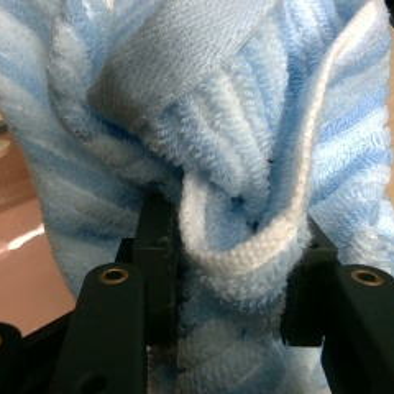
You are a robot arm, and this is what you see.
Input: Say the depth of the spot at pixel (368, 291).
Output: I'd estimate 7 centimeters.
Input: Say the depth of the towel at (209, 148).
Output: I'd estimate 8 centimeters.
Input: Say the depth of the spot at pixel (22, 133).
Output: I'd estimate 10 centimeters.
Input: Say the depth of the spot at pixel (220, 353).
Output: I'd estimate 8 centimeters.
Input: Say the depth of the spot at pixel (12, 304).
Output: I'd estimate 29 centimeters.
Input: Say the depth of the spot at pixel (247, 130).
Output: I'd estimate 8 centimeters.
